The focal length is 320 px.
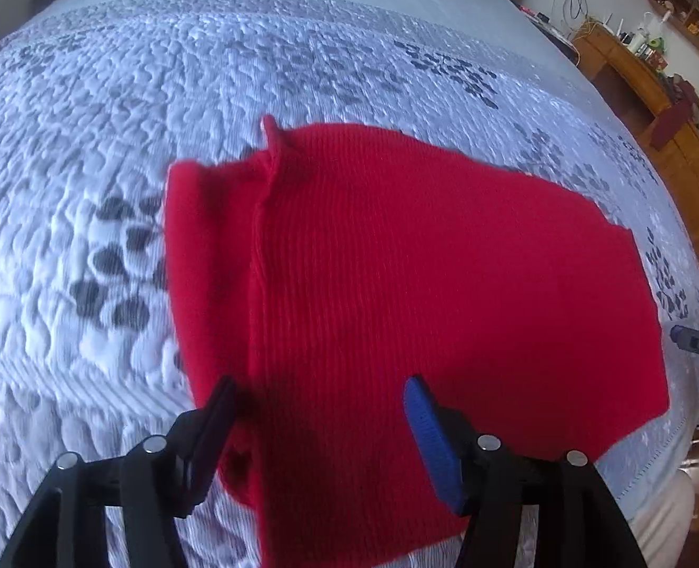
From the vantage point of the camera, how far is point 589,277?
242mm

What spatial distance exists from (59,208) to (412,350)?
234 mm

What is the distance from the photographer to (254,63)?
0.274m

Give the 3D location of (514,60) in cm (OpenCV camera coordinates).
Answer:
(37.4, -48.9, 51.4)

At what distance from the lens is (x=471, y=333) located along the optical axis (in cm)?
17.3

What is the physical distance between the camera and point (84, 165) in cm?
16.2

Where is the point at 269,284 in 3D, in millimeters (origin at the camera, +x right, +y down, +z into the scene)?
(-37, 0, 148)

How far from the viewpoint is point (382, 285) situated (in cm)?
16.9

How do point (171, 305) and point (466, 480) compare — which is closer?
point (466, 480)

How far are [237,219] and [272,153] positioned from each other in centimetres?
5.6

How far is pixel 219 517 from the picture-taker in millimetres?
110

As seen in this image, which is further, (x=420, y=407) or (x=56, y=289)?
(x=56, y=289)

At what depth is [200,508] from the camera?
109mm

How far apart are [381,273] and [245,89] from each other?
0.221 metres

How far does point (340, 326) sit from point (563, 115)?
60.8cm

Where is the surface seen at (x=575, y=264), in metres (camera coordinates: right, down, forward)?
(0.206, -0.019, 0.242)

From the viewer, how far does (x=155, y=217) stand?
6.50 inches

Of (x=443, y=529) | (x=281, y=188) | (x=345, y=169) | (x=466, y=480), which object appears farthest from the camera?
(x=345, y=169)

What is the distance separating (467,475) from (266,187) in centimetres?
16.9

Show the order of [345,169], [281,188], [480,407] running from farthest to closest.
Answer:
1. [345,169]
2. [281,188]
3. [480,407]

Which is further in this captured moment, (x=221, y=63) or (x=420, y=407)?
(x=221, y=63)

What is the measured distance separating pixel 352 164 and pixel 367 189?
25 millimetres

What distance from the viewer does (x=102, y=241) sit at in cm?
14.5
